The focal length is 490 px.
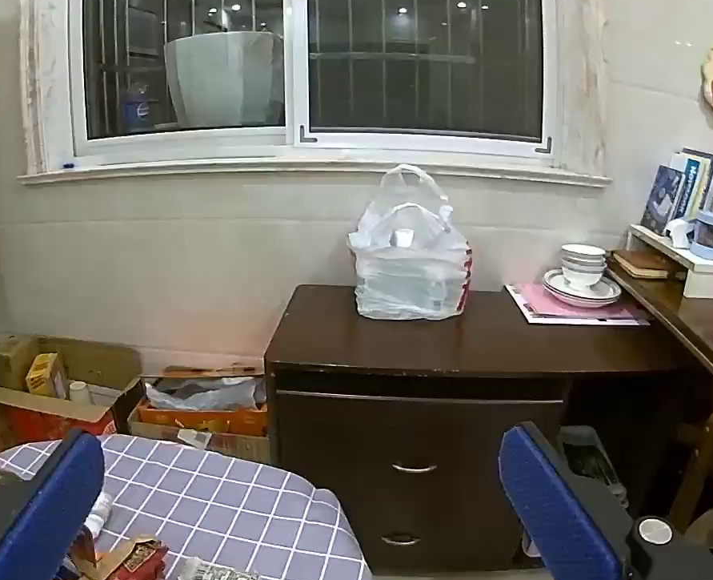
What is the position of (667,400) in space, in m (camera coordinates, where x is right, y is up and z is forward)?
(0.736, -0.252, 0.973)

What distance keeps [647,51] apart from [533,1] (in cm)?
33.2

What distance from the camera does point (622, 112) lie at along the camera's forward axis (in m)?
1.08

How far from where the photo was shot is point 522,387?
88.9cm

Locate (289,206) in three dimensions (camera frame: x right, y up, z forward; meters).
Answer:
(-0.167, 0.211, 1.228)

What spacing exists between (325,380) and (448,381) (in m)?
0.23

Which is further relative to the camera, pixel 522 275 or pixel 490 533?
pixel 522 275

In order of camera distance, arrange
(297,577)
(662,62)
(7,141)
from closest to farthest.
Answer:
(297,577) → (662,62) → (7,141)

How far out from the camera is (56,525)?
7.6 cm

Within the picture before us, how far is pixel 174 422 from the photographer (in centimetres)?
117.4

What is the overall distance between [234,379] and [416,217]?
59.5cm

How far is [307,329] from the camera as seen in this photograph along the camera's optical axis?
3.354 ft

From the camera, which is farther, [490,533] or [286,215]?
[286,215]

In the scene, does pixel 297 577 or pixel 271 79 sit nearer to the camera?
pixel 297 577

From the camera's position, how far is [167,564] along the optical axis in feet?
1.26

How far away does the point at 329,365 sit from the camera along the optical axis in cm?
88.9

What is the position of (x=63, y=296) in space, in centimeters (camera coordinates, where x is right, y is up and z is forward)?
(-91.6, -2.1, 136.4)

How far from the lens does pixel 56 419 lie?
1.18 m

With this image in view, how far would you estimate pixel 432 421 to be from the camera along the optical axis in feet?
2.95

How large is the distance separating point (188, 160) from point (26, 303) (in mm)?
790

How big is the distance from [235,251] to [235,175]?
20.3cm

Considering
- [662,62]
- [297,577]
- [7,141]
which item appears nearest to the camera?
[297,577]

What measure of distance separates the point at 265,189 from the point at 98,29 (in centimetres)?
77.8
